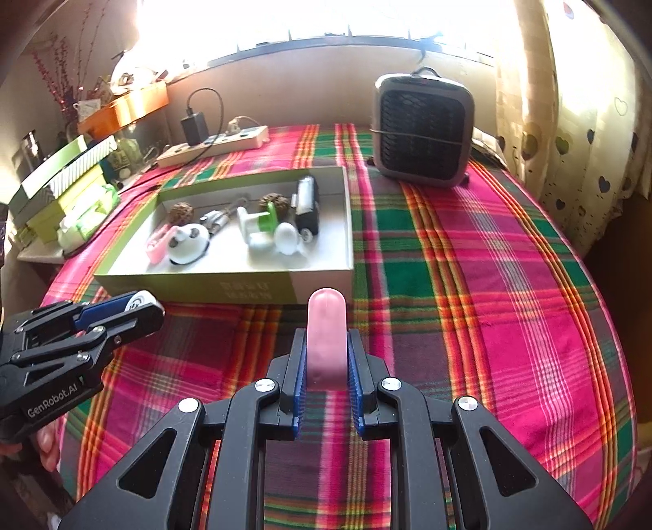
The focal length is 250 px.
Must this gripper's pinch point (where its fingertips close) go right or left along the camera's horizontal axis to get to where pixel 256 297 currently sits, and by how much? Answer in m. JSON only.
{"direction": "left", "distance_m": 0.048}

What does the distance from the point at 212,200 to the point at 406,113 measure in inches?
9.62

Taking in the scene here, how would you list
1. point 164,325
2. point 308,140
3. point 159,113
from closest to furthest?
point 164,325, point 308,140, point 159,113

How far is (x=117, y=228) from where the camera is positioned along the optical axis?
0.944 feet

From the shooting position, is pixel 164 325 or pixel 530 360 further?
pixel 164 325

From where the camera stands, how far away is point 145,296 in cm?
13.8

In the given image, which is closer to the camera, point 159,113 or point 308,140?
point 308,140

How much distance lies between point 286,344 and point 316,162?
0.270 m

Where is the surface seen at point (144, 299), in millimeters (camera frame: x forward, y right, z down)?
(136, -120, 18)

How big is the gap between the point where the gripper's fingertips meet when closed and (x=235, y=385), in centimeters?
6.6

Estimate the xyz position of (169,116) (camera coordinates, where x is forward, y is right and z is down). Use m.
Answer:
(0.516, -0.444, -0.452)

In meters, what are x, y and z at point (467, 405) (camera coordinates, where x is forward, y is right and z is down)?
(0.063, 0.046, 0.042)

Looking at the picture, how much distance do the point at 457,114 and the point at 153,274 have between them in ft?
1.034

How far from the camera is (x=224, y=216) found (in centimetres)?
24.8

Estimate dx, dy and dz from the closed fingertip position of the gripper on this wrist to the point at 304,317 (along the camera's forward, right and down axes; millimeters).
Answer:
(41, -14, -6)

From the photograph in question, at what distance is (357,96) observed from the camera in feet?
1.586

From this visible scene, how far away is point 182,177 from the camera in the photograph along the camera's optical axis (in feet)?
1.220

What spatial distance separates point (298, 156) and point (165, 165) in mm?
326

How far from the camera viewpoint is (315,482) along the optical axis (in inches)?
3.88

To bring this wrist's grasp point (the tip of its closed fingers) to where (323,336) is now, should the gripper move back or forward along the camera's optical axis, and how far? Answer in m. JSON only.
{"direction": "back", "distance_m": 0.021}

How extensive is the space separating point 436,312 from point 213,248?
20.2 centimetres

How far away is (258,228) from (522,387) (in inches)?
9.46

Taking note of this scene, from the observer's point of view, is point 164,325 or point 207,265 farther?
point 207,265

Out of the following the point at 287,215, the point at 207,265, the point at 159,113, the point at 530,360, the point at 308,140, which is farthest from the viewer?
the point at 159,113

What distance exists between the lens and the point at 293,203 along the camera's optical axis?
0.744 ft

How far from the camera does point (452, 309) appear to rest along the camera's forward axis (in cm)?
16.3

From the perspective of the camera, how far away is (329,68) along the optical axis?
43.9cm
